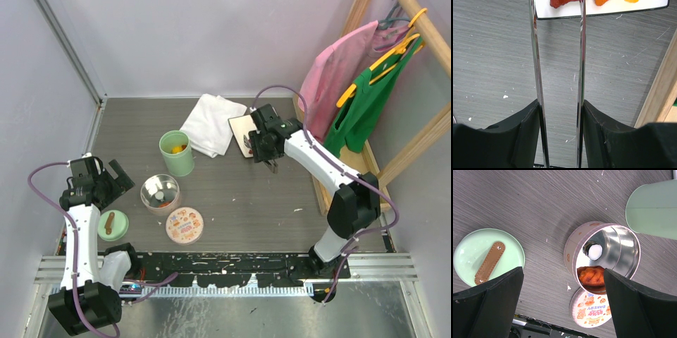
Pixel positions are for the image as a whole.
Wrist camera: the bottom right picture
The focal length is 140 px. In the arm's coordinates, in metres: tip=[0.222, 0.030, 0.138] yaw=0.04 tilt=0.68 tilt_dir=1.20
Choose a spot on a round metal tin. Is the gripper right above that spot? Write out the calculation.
Round metal tin: pixel (617, 240)
Going straight down, the gripper lands at: (543, 247)
Offset right in the picture ≈ 0.149 m
Offset up in the picture ≈ 0.013 m
Picture right, in the arm's axes = (cos(yaw), sin(yaw)) = (cos(0.04), sin(0.04)) = (0.999, 0.040)
Picture up, in the arm's axes = (-sin(yaw), cos(yaw)) = (-0.040, 0.999)
Move = offset right × picture right + offset up × picture up = 0.149 × (0.999, 0.040) + 0.013 × (-0.040, 0.999) = (0.148, 0.019) m
Goal = tip + move = (0.222, 0.030) + (0.148, 0.019) = (0.370, 0.049) m
Distance to move = √(0.148² + 0.019²) = 0.149 m
Lined up (within 0.02 m)? 0.149 ≥ 0.02, so no
